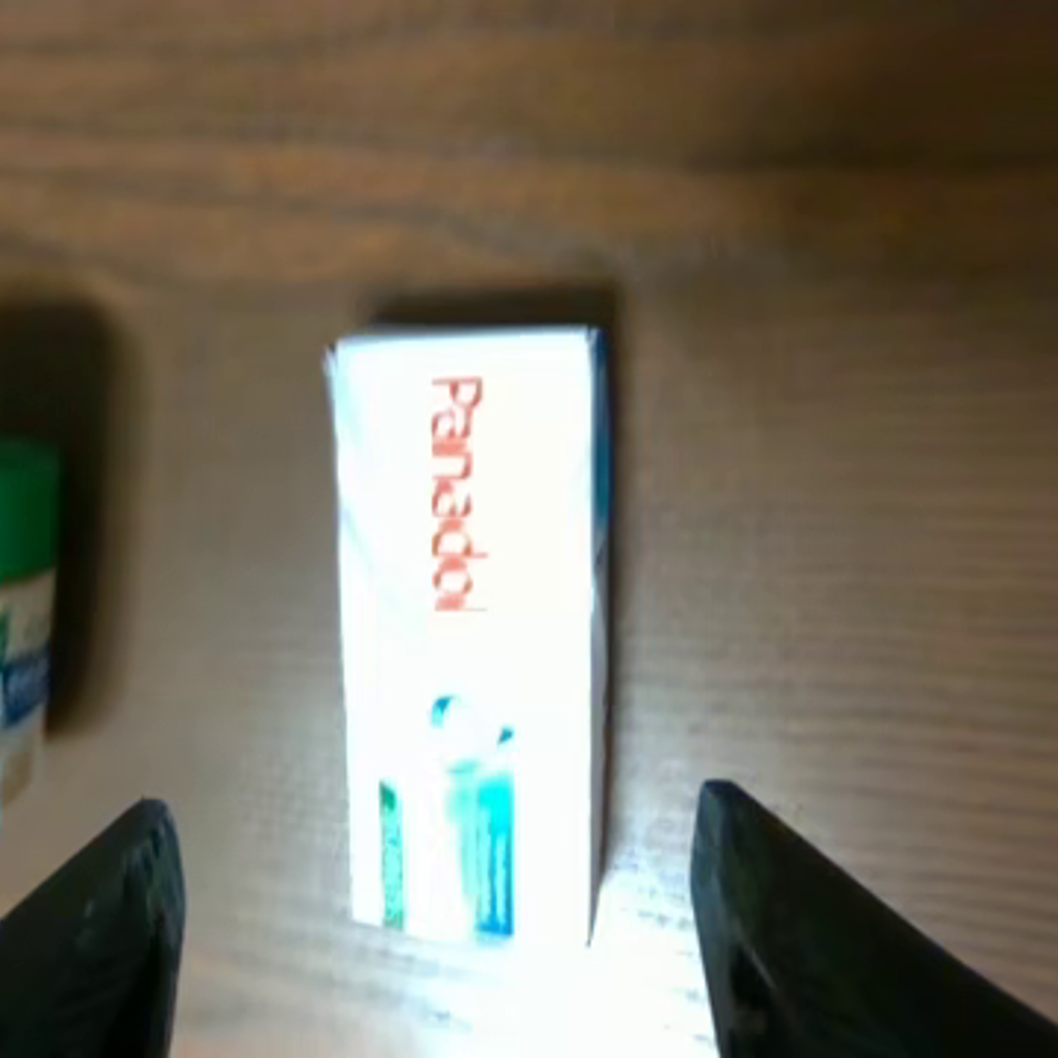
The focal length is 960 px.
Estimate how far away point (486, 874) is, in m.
0.192
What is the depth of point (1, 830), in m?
0.259
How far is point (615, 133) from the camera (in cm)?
19.0
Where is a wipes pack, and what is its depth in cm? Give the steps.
Location: (468, 407)
Edges: (466, 333), (485, 938)
Apparent size = √((485 - 466)² + (938 - 333)²) = 605 px
Actual size ≈ 12.1 cm
Distance = focal length · actual size / apparent size = 960 · 12.1 / 605 = 19.2 cm
